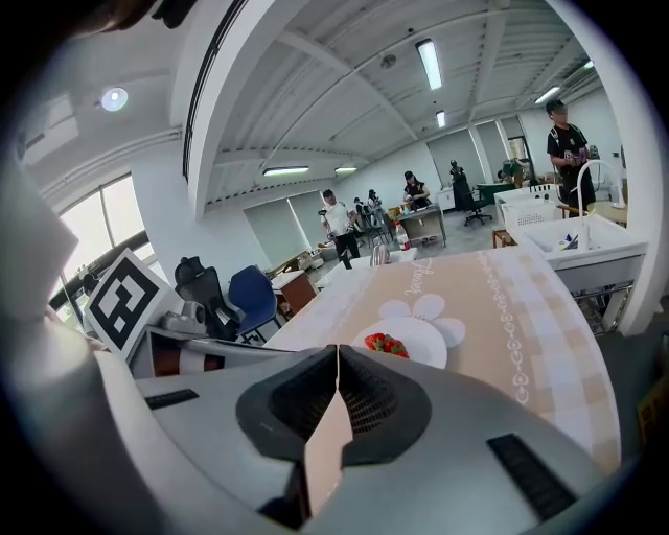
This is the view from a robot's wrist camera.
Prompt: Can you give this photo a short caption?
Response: Gripper facing a table in a busy workroom

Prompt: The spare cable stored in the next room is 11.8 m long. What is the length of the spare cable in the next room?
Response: 11.8 m

Prompt: I want the one farther from the camera, pixel (302, 131) or pixel (361, 368).
Response: Probably pixel (302, 131).

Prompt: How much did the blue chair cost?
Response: Can't tell from the photo

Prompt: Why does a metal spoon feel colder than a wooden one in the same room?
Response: Metal conducts heat away from your hand faster than wood does.

Prompt: From the camera, how far is the plate located at (419, 346)?
Response: About 0.21 m from the camera.

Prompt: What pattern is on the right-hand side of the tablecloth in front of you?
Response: A checked pattern

